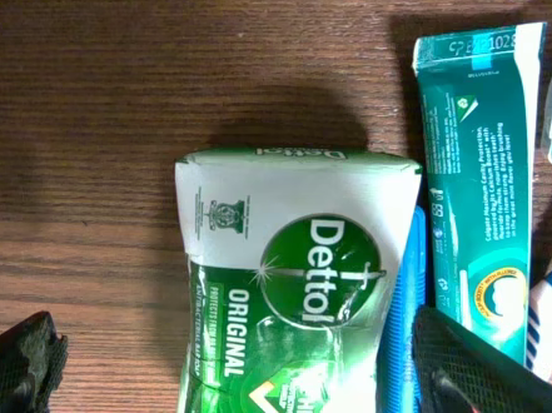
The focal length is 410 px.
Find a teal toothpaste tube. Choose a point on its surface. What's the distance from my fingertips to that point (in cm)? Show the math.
Where the fingertips would meet: at (218, 335), depth ~ 9.5 cm
Teal toothpaste tube: at (477, 66), depth ~ 10.3 cm
Ahead = object depth - fingertip depth = 10.3 - 9.5 = 0.8 cm
Right of the fingertips ~ 6.6 cm
Down from the fingertips ~ -6.5 cm
Straight-line distance = sqrt(ahead**2 + right**2 + down**2) = sqrt(0.8**2 + 6.6**2 + (-6.5)**2) = 9.3 cm
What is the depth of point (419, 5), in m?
0.107
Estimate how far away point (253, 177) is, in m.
0.090
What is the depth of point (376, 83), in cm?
11.2
